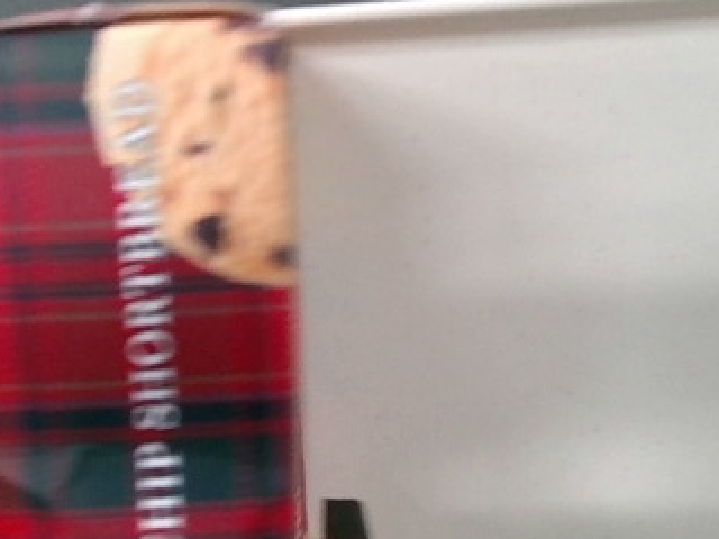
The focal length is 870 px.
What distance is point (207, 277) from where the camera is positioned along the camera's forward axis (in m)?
0.096

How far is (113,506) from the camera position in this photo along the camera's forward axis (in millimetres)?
98

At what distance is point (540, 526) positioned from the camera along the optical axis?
0.641ft

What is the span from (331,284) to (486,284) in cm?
3.2

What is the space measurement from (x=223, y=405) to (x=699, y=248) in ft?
0.409

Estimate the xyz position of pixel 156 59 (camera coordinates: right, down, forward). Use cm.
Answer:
(-2.2, -2.3, 9.1)

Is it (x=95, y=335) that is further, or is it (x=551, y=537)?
(x=551, y=537)

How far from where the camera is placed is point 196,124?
3.68 inches

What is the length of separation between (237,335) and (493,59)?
10.2cm

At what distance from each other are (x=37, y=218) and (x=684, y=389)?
0.483ft

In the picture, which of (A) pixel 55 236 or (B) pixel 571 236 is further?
(B) pixel 571 236

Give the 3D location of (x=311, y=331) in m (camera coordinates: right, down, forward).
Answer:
(-0.010, 0.013, 0.181)

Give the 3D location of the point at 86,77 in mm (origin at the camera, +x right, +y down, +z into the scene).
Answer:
(-29, -21, 90)

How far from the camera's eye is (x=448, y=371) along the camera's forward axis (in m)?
0.187

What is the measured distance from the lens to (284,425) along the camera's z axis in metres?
0.103

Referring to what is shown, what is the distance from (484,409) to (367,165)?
5.8 cm

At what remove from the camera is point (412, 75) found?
17.5cm

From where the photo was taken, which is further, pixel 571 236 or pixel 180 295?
pixel 571 236

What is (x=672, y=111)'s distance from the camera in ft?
0.598

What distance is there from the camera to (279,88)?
97 millimetres

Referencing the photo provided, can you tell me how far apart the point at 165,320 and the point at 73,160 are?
0.066 ft
